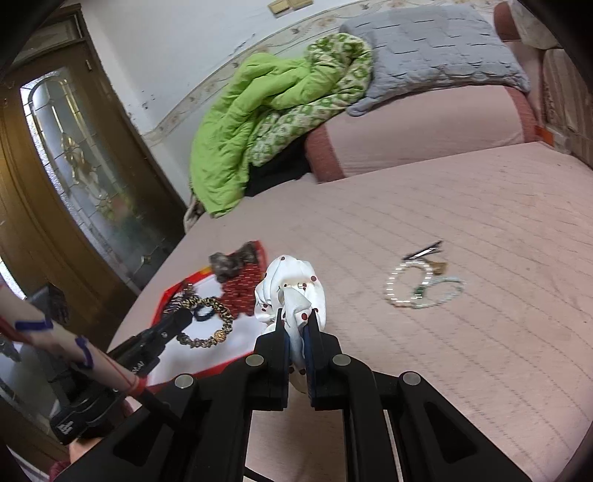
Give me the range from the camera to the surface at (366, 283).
29.1cm
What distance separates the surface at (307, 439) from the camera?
16.2cm
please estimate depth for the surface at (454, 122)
42.0cm
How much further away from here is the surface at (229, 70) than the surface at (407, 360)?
53.5cm
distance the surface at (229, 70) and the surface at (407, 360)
112.1cm
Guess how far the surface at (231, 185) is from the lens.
73.9cm
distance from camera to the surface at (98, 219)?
76.5cm
